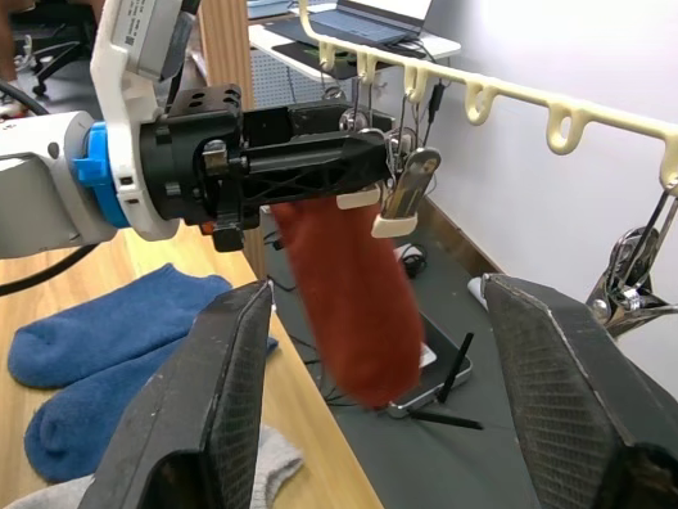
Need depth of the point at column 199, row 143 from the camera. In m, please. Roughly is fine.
0.21 metres.
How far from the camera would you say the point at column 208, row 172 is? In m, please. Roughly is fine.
0.21 metres.
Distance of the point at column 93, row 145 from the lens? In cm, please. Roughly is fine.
21 centimetres.
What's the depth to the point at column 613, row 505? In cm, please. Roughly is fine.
6 centimetres.
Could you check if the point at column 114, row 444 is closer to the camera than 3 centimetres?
No.
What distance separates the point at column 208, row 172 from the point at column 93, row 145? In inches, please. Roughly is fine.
2 inches.
